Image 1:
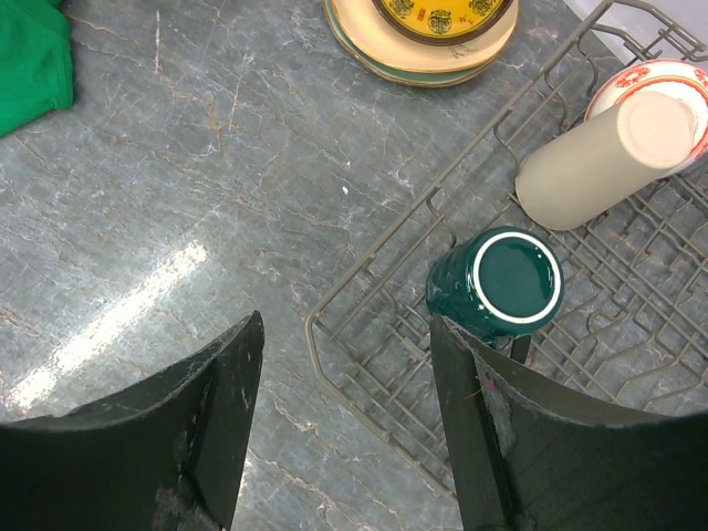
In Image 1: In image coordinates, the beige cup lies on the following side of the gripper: right.
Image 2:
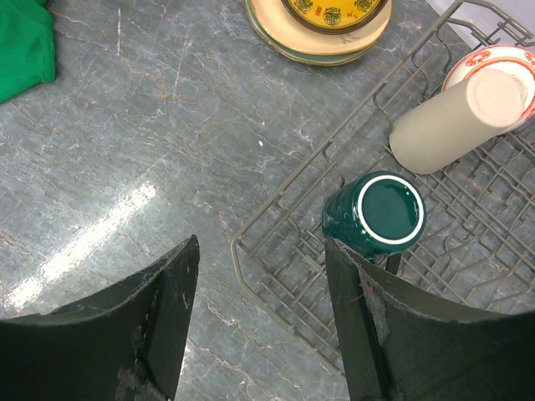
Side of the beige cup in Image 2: right.
